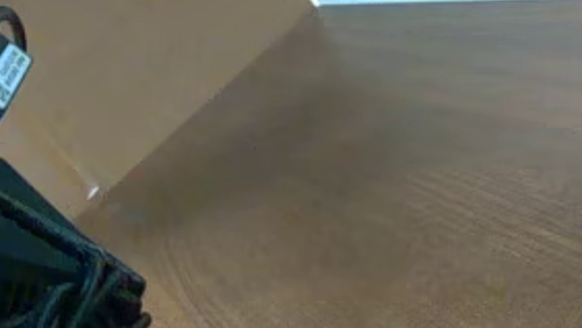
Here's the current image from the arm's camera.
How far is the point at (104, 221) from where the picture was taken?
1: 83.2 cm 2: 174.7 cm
1

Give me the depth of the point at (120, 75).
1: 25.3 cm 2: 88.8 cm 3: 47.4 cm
2

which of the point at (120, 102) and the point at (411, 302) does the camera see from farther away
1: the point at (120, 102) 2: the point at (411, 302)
1

